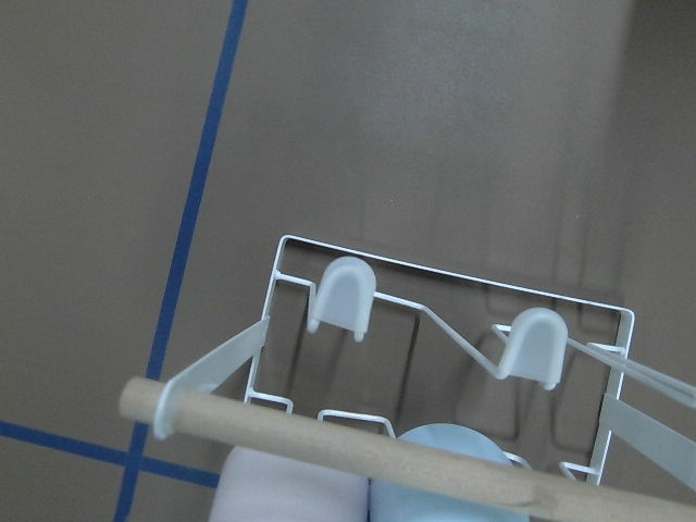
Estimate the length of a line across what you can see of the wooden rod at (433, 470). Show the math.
Real size ≈ 1.3 cm
Endpoints: (429, 491), (438, 450)
Size in the image = √((438 − 429)² + (491 − 450)²) = 42 px
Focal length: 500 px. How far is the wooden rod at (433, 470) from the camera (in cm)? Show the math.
Depth = focal length × real size ÷ size in the image = 500 × 1.3 ÷ 42 = 15.5 cm
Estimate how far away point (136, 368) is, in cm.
33.6
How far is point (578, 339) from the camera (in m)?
0.327
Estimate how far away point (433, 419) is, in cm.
32.9
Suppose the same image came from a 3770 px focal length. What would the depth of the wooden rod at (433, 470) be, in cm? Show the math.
Depth = focal length × real size ÷ size in the image = 3770 × 1.3 ÷ 42 = 116.7 cm
